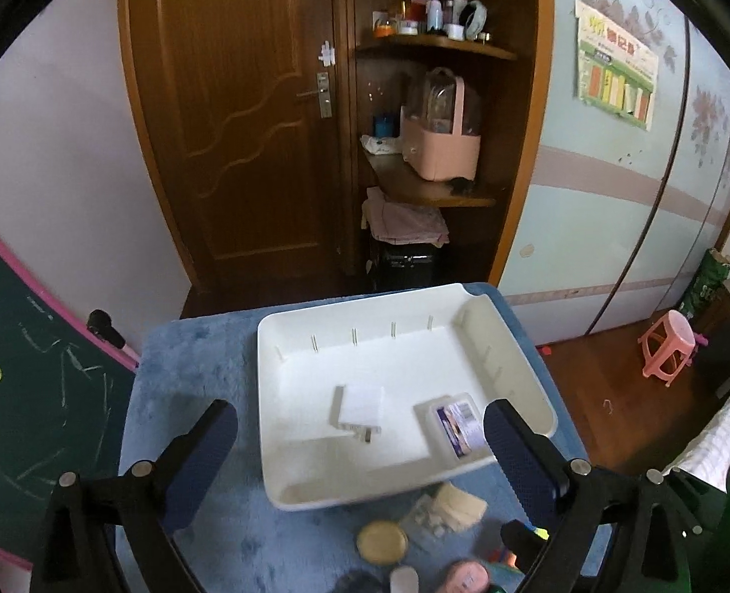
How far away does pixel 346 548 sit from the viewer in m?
0.246

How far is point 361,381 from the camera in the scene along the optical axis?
40.3cm

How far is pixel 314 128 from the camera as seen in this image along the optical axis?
3.458ft

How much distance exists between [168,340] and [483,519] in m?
0.546

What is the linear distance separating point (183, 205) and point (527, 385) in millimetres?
1404

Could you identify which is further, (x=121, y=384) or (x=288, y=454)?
(x=121, y=384)

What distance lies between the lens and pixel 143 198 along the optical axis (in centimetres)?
96.9

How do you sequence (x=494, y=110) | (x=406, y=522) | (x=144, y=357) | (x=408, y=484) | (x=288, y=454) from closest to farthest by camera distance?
(x=408, y=484) → (x=406, y=522) → (x=288, y=454) → (x=144, y=357) → (x=494, y=110)

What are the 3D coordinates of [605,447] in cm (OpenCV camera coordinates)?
(99.9, 59.7, 85.4)

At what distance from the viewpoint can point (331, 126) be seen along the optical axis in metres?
1.056

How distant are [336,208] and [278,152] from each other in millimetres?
361

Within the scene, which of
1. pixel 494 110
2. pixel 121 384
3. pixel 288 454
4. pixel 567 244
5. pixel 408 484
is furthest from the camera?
pixel 567 244

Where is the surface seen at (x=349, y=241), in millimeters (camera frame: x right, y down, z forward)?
(-70, -256, 1407)

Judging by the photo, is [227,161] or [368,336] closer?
[368,336]

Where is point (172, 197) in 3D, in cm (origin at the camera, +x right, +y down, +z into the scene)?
(-84.6, -45.5, 112.0)

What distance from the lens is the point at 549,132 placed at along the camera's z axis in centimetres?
56.7

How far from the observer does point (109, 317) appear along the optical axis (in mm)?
472

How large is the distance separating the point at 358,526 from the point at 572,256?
101.3cm

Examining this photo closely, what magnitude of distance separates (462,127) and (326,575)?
3.061 ft

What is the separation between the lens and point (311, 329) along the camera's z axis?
0.410 m

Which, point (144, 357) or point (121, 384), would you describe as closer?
point (144, 357)

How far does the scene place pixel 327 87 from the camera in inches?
37.05

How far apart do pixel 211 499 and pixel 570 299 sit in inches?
50.48
